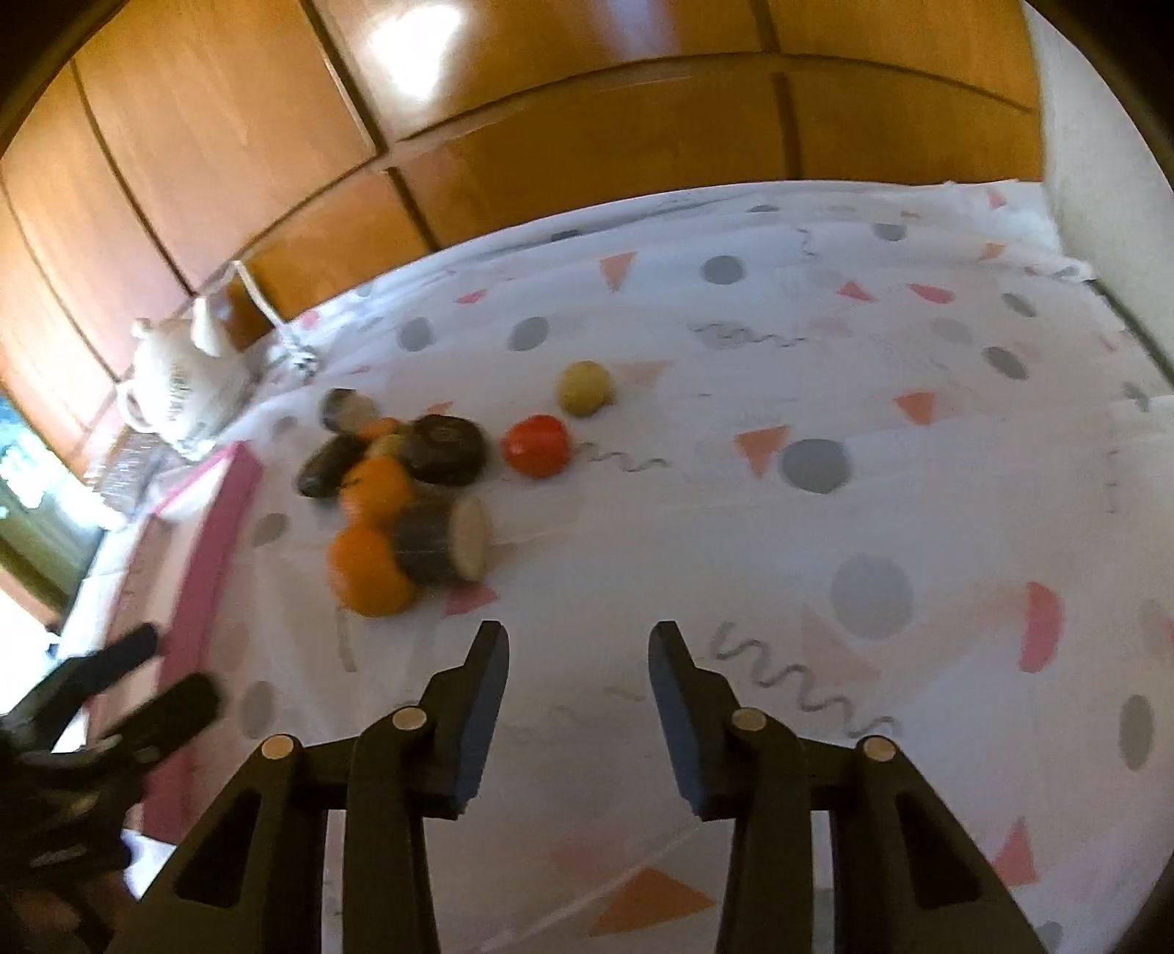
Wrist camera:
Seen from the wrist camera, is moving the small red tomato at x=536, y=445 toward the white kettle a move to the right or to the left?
left
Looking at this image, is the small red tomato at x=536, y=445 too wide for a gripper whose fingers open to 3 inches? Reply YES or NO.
NO
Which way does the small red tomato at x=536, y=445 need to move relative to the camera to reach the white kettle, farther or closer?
farther
